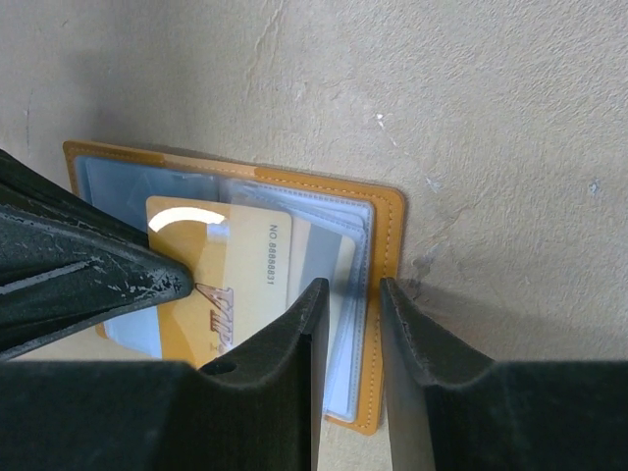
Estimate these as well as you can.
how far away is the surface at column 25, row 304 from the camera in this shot The surface at column 25, row 304 sits about 6.1 in away.
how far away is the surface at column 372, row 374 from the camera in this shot The surface at column 372, row 374 sits about 6.4 in away.
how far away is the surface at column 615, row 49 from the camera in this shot The surface at column 615, row 49 sits about 4.0 in away.
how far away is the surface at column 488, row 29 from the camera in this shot The surface at column 488, row 29 sits about 4.5 in away.
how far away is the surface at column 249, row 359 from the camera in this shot The surface at column 249, row 359 sits about 3.1 in away.
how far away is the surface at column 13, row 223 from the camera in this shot The surface at column 13, row 223 sits about 5.5 in away.
